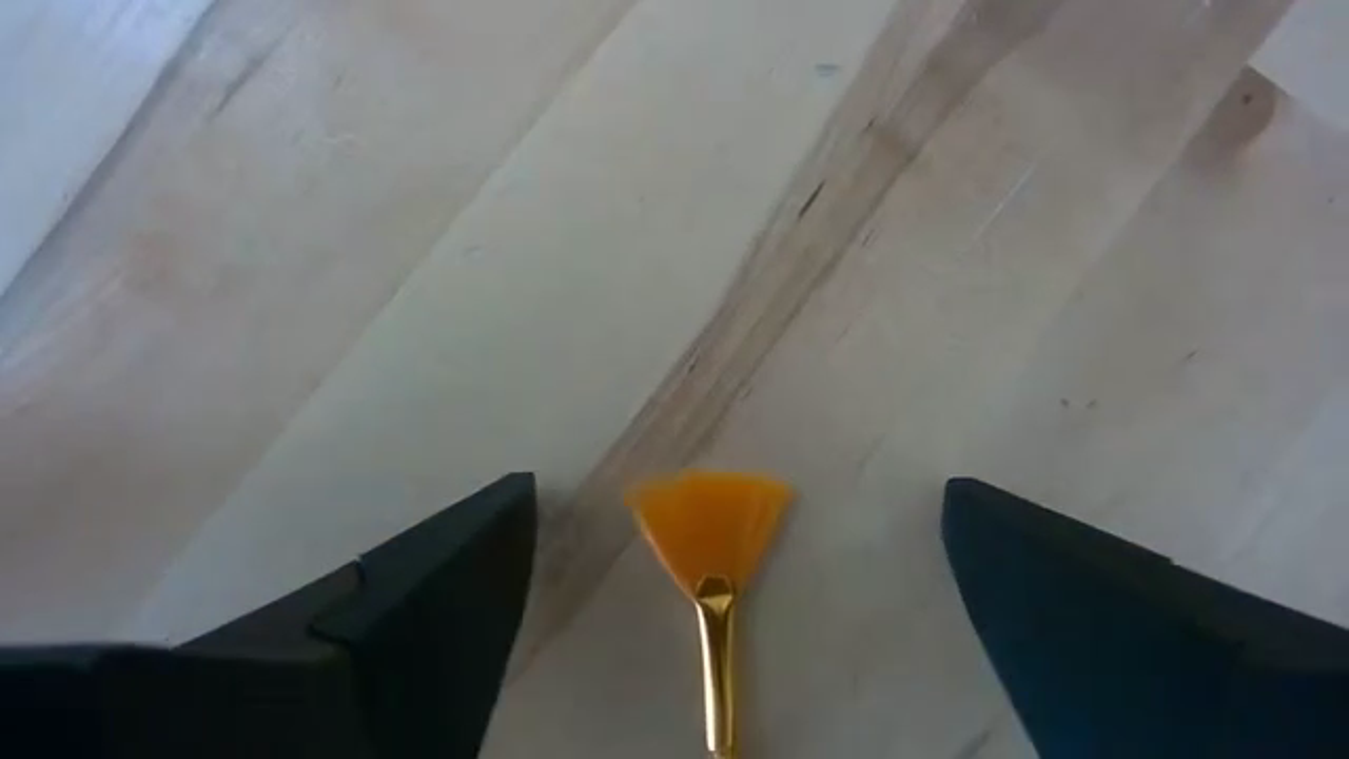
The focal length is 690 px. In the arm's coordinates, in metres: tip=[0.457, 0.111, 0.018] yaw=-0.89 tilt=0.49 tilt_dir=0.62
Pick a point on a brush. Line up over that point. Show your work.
Brush: pixel (709, 523)
Where the gripper would land: (743, 504)
Gap right in the picture ~ -0.005 m
Gap up in the picture ~ -0.003 m
Picture right, in the arm's axes = (cos(yaw), sin(yaw)) = (cos(-0.89), sin(-0.89)) = (0.629, -0.777)
Picture up, in the arm's axes = (-sin(yaw), cos(yaw)) = (0.777, 0.629)
Move = gap right * picture right + gap up * picture up = -0.005 * (0.629, -0.777) + (-0.003) * (0.777, 0.629) = (-0.005, 0.002) m
Goal = tip + move = (0.457, 0.111) + (-0.005, 0.002) = (0.452, 0.113) m
Distance to move = sqrt((-0.005)**2 + 0.002**2) = 0.005 m
Lined up to begin with (within 0.02 m)? 0.005 < 0.02, so yes
